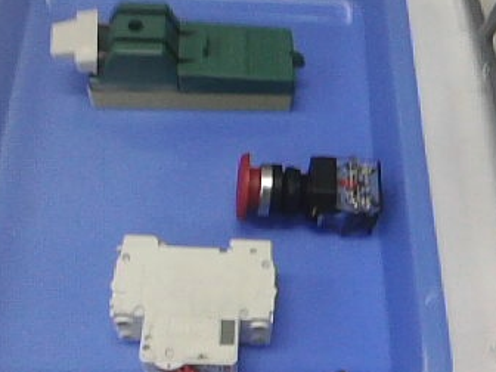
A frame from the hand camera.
distance camera the green block at [198, 55]
(Unit: centimeters)
41.1
How far off is the white breaker at [198, 313] from the button at [310, 189] in centimeters?
9.4
teleop here, will the white breaker at [198, 313] fit between the pads at 4.1 cm open?
Nope
Can you measure the green block at [198, 55] to the blue tray at [0, 211] in centimeters?
13.7
Along the viewing direction, how far away is the blue tray at [0, 211] in centimeters?
38.0
